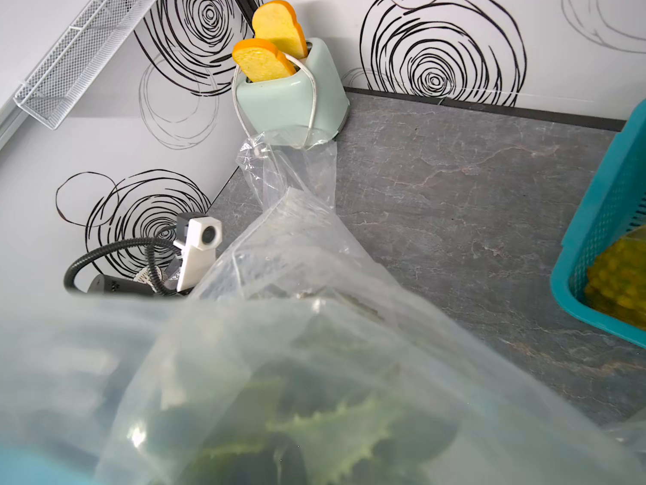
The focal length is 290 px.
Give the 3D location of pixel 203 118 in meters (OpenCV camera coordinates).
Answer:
(-0.311, -0.299, 0.724)

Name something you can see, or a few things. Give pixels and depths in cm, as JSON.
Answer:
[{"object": "mint toaster", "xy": [291, 97], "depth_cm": 56.1}]

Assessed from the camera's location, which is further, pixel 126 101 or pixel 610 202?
pixel 126 101

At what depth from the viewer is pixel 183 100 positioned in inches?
26.51

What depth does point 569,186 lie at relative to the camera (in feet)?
1.45

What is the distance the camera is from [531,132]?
49.7 cm

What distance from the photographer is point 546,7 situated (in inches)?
16.38

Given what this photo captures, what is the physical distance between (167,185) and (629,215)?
852 millimetres

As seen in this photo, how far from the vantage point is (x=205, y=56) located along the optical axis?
0.68 meters

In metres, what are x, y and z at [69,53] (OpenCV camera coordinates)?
(-0.443, -0.308, 0.466)

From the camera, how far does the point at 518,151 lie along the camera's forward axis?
0.49m

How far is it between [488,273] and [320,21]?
0.58 m

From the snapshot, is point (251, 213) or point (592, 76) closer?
point (592, 76)

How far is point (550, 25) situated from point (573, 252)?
1.037 ft

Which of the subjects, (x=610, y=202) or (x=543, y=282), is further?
(x=543, y=282)

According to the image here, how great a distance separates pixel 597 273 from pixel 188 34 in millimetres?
816

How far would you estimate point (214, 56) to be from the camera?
0.69 metres

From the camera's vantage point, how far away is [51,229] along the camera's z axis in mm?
565
